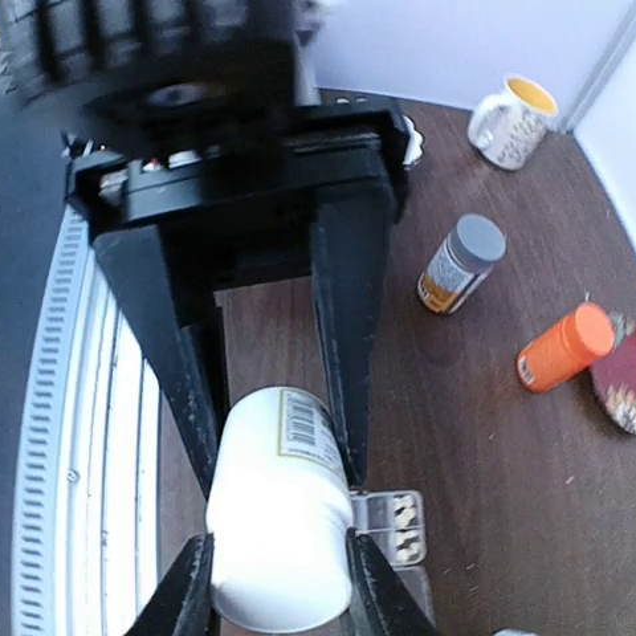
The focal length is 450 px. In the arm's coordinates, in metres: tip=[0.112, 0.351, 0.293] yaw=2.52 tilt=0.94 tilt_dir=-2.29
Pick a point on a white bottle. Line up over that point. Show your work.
White bottle: pixel (280, 504)
Spot straight below the gripper: (280, 555)
Offset right in the image ≈ -0.003 m
Offset up in the image ≈ 0.010 m
Image right, in the arm's axes = (cos(yaw), sin(yaw)) = (cos(2.52), sin(2.52)) = (-0.813, 0.582)
Image up, in the arm's axes = (-sin(yaw), cos(yaw)) = (-0.582, -0.813)
Move = offset right · image right + offset up · image up = -0.003 · (-0.813, 0.582) + 0.010 · (-0.582, -0.813) = (-0.003, -0.010) m
New position = tip + move = (0.112, 0.351) + (-0.003, -0.010) = (0.109, 0.341) m
Length of the move = √((-0.003)² + (-0.010)²) = 0.010 m
Lined up before moving (within 0.02 m)? 0.010 < 0.02, so yes
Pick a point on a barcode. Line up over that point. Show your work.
Barcode: pixel (300, 411)
Spot straight below the gripper: (280, 555)
Offset right in the image ≈ 0.006 m
Offset up in the image ≈ 0.035 m
Image right, in the arm's axes = (cos(yaw), sin(yaw)) = (cos(2.52), sin(2.52)) = (-0.813, 0.582)
Image up, in the arm's axes = (-sin(yaw), cos(yaw)) = (-0.582, -0.813)
Move = offset right · image right + offset up · image up = 0.006 · (-0.813, 0.582) + 0.035 · (-0.582, -0.813) = (-0.025, -0.025) m
New position = tip + move = (0.112, 0.351) + (-0.025, -0.025) = (0.087, 0.326) m
Length of the move = √((-0.025)² + (-0.025)²) = 0.035 m
Lined up before moving (within 0.02 m)? 0.035 ≥ 0.02, so no
